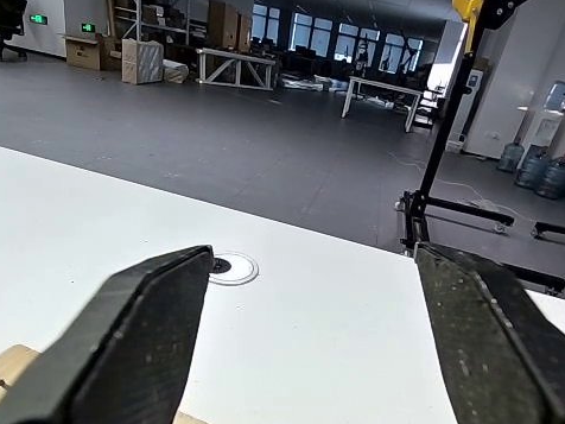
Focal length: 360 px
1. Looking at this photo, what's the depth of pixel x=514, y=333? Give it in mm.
The camera is 56 mm from pixel x=514, y=333.
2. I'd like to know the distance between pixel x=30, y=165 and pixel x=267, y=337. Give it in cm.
Just about 43.4 cm.
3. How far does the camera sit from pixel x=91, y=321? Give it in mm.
I'd say 61 mm.
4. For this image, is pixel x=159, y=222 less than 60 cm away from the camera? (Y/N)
Y
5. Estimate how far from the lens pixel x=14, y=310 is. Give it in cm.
27.3 cm, roughly.
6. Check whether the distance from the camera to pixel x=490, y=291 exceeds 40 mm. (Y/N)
Y
